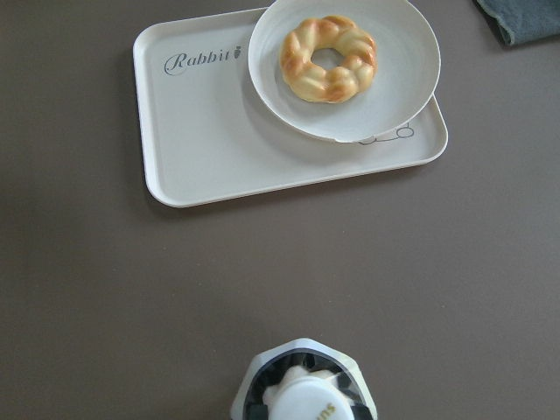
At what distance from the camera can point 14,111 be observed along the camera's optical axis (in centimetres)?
42.7

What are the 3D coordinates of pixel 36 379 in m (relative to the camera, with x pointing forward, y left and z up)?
(0.345, 0.208, -0.142)

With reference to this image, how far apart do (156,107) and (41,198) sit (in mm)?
145

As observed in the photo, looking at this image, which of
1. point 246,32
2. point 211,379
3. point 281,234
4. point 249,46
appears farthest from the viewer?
point 246,32

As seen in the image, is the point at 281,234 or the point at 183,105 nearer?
the point at 281,234

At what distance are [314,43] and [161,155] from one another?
0.20 m

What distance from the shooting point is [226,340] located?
35.9cm

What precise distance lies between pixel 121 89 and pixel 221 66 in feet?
0.36

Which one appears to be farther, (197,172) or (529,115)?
(529,115)

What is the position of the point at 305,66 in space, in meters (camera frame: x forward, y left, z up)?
(0.413, -0.026, 0.148)

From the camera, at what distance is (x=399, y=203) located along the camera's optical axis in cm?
40.3

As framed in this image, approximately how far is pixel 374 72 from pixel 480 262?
216 millimetres

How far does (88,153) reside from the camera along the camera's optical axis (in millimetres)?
414

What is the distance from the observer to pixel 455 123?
0.43 metres

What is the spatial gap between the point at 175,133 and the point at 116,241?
0.405 feet

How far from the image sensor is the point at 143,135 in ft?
1.34

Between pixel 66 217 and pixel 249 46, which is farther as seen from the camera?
pixel 249 46

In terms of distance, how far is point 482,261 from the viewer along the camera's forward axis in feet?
1.27

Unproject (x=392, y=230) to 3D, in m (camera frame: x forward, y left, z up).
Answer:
(0.394, -0.108, -0.018)

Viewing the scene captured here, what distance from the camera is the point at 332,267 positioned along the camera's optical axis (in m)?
0.38

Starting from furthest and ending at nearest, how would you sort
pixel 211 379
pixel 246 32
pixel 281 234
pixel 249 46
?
pixel 246 32 → pixel 249 46 → pixel 281 234 → pixel 211 379

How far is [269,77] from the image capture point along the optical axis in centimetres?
43.8

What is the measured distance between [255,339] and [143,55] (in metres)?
0.32
